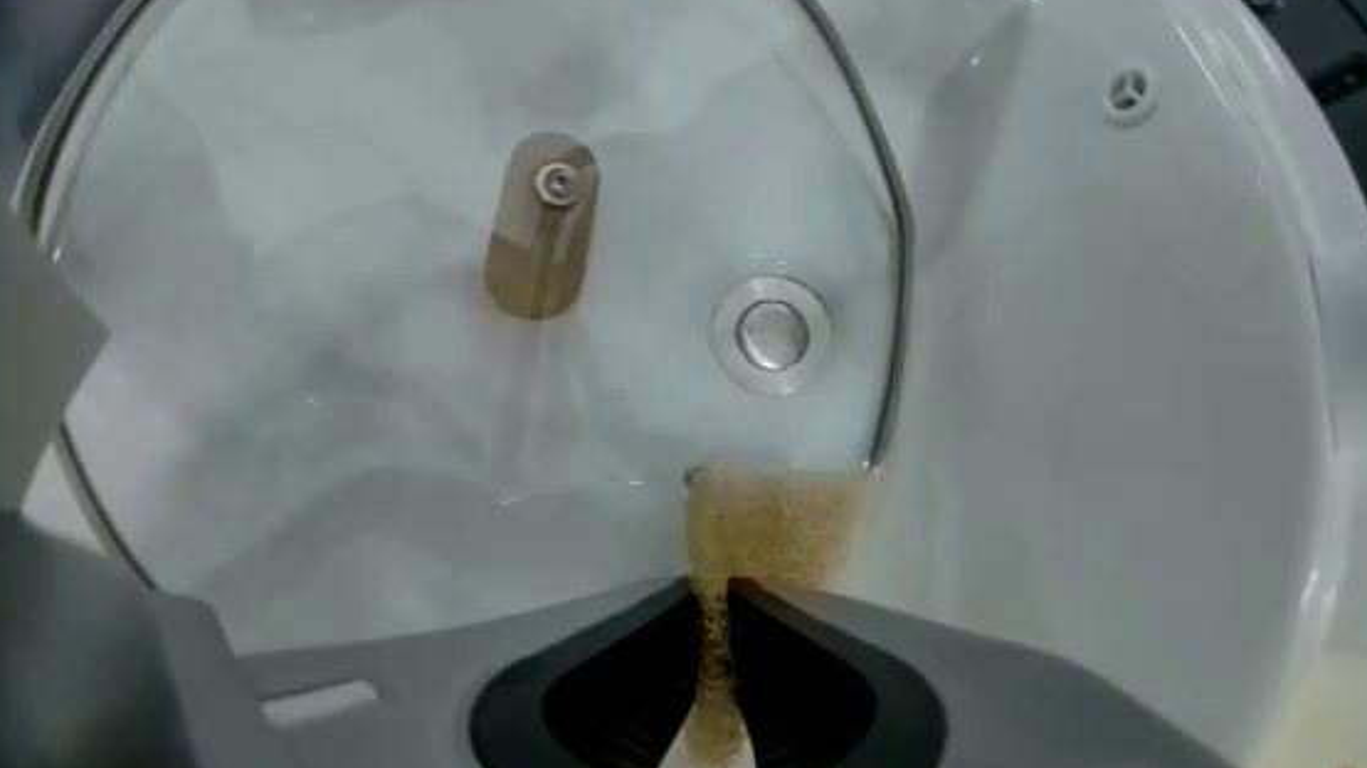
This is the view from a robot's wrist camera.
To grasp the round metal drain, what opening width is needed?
0.058 metres
